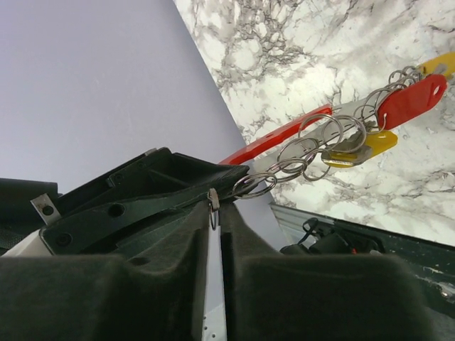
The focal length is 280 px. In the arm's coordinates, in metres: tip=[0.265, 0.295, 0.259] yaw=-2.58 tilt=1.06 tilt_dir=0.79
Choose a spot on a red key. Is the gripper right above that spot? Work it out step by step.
Red key: at (289, 129)
Spot straight below the gripper: (243, 191)
Error right in the picture ≈ -0.036 m, after correcting for the viewing angle (in raw pixels, the point is right of the landing spot)
Error up in the picture ≈ -0.031 m, after correcting for the viewing angle (in raw pixels, the point is above the landing spot)
Picture right, in the arm's axes = (cos(yaw), sin(yaw)) = (cos(-2.58), sin(-2.58)) = (-0.846, -0.533)
Picture up, in the arm's axes = (-sin(yaw), cos(yaw)) = (0.533, -0.846)
Move = error right × picture right + error up × picture up = -0.036 × (-0.846, -0.533) + (-0.031) × (0.533, -0.846) = (0.014, 0.045) m
Goal = tip + move = (0.265, 0.295) + (0.014, 0.045) = (0.279, 0.340) m
Length of the move = √(0.014² + 0.045²) = 0.047 m
Lined up (within 0.02 m)? 0.047 ≥ 0.02, so no
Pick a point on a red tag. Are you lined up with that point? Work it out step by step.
Red tag: at (408, 103)
Spot straight below the gripper: (243, 191)
Error right in the picture ≈ 0.009 m
Error up in the picture ≈ 0.020 m
Picture right, in the arm's axes = (cos(yaw), sin(yaw)) = (cos(-2.58), sin(-2.58)) = (-0.846, -0.533)
Picture up, in the arm's axes = (-sin(yaw), cos(yaw)) = (0.533, -0.846)
Move = error right × picture right + error up × picture up = 0.009 × (-0.846, -0.533) + 0.020 × (0.533, -0.846) = (0.003, -0.022) m
Goal = tip + move = (0.265, 0.295) + (0.003, -0.022) = (0.268, 0.273) m
Length of the move = √(0.003² + (-0.022)²) = 0.022 m
Lined up (within 0.02 m)? 0.022 ≥ 0.02, so no
